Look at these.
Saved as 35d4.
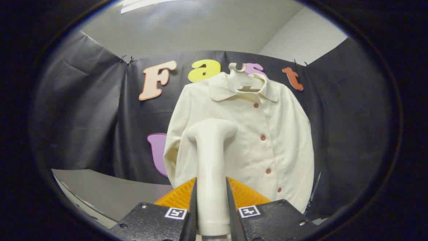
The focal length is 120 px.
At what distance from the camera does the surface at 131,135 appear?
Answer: about 58.4 cm
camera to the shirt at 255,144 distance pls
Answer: about 27.3 cm
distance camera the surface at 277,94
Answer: about 34.7 cm
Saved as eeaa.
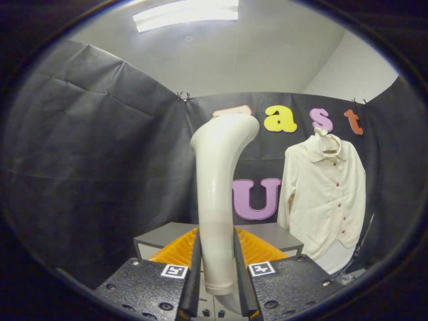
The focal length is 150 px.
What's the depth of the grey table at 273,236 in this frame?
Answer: about 39.0 cm
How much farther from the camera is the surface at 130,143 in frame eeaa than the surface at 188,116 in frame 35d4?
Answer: 25.6 cm
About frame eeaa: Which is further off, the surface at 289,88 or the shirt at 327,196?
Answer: the surface at 289,88
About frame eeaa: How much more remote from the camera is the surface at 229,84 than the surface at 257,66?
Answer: about 39.4 cm
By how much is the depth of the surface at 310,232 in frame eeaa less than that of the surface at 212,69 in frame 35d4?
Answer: 36.8 cm
